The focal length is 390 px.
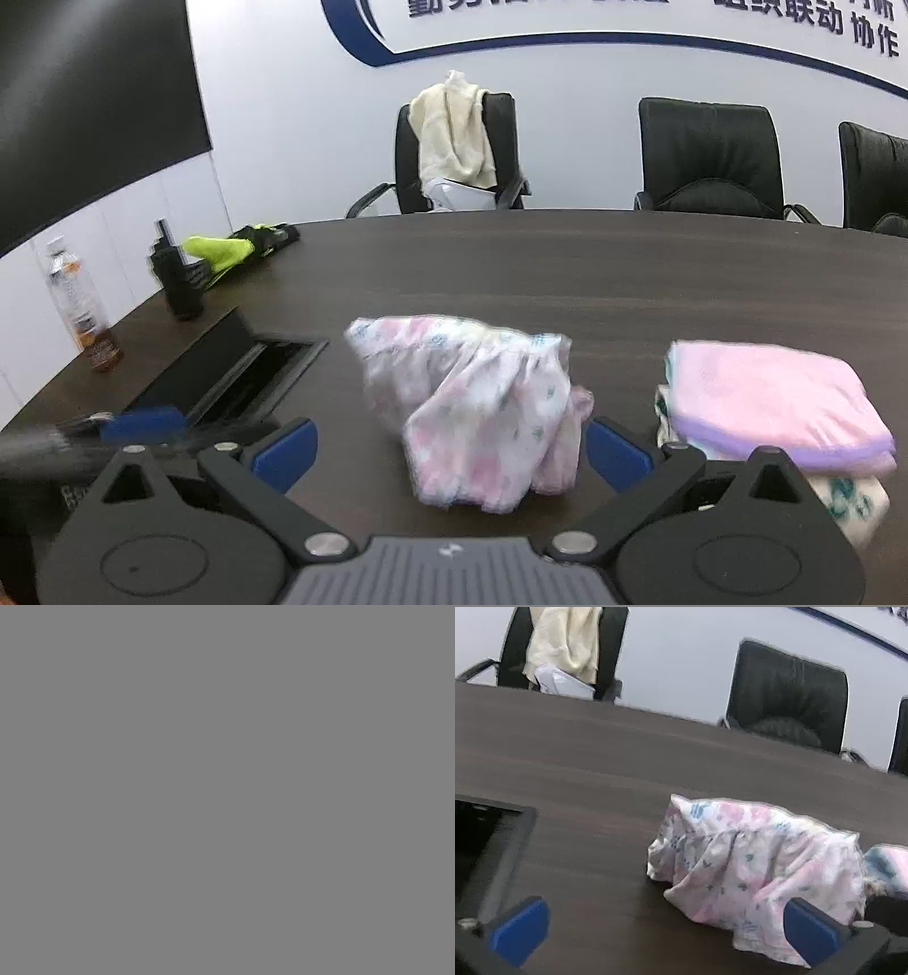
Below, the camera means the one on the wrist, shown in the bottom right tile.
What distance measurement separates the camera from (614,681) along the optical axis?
1.40m

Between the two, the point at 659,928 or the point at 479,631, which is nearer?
the point at 659,928

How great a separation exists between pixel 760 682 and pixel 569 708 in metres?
0.85

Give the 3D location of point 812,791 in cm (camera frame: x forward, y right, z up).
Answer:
(62.0, 22.0, 0.2)

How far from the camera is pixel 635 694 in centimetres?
207.7

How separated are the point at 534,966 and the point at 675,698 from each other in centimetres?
199.9

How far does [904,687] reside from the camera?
7.169ft

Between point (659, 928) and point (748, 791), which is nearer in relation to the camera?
point (659, 928)

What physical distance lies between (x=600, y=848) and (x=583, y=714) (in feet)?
1.25

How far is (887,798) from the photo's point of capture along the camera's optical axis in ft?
2.30

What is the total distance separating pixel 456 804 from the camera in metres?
0.34

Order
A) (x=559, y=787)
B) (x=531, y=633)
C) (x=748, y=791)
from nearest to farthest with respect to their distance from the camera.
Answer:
(x=559, y=787) < (x=748, y=791) < (x=531, y=633)

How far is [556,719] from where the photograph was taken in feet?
2.00

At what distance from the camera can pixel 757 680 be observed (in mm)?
1329

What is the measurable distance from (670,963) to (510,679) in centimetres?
133.9

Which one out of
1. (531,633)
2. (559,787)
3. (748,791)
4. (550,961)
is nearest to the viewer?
(550,961)

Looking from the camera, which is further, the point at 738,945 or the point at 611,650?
the point at 611,650

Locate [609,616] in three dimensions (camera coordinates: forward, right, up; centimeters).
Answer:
(133.5, -26.4, 66.8)

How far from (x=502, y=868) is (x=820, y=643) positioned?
87.64 inches

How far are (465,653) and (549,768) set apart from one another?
6.036 ft

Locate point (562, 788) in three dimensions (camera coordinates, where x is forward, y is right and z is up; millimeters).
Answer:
(426, -137, 4)

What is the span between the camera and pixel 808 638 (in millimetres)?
2040

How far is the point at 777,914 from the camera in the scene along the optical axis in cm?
24.5
